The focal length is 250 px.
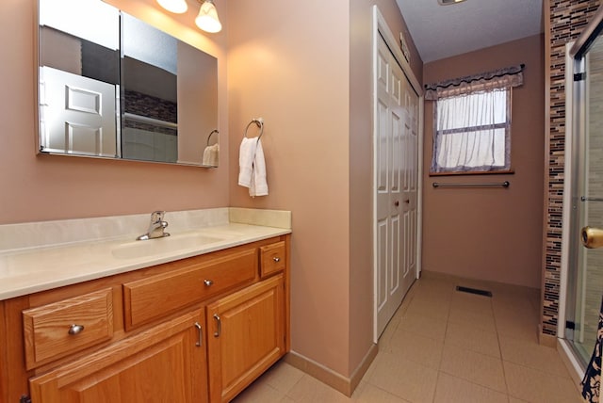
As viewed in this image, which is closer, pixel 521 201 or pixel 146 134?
pixel 146 134

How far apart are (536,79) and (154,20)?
124 inches

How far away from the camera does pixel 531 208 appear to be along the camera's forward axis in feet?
7.98

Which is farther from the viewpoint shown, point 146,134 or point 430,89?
point 430,89

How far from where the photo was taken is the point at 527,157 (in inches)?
96.0

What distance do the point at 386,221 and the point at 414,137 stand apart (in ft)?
4.18

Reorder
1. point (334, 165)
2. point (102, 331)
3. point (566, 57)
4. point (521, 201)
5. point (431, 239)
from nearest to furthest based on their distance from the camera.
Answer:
1. point (102, 331)
2. point (334, 165)
3. point (566, 57)
4. point (521, 201)
5. point (431, 239)

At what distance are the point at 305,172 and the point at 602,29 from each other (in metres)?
1.60

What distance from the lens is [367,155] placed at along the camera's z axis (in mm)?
1445

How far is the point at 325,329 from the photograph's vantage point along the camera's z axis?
1.36m

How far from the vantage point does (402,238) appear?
2223 mm

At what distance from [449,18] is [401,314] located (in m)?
2.51

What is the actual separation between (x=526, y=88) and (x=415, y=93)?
3.19 feet

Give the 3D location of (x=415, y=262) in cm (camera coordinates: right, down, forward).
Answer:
(125, 67, 279)

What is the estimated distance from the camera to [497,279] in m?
2.59

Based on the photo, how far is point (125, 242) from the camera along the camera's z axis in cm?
119

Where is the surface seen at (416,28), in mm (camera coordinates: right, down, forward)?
(1038, -1555, 2283)

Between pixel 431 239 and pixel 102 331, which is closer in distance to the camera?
pixel 102 331

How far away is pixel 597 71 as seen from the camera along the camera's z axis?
1387mm

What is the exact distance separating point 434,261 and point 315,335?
6.89ft

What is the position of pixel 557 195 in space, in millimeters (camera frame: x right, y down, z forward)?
(1585, -38, 1573)

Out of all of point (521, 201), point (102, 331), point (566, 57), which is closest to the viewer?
point (102, 331)

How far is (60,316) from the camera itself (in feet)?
2.15
